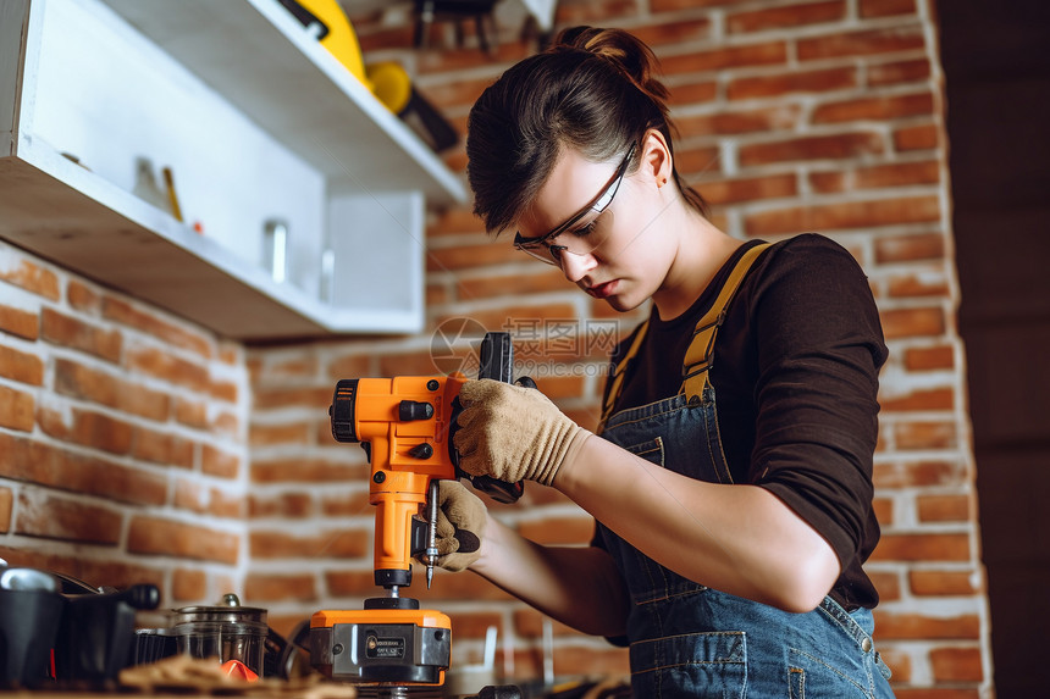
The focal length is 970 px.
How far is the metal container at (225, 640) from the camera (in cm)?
122.1
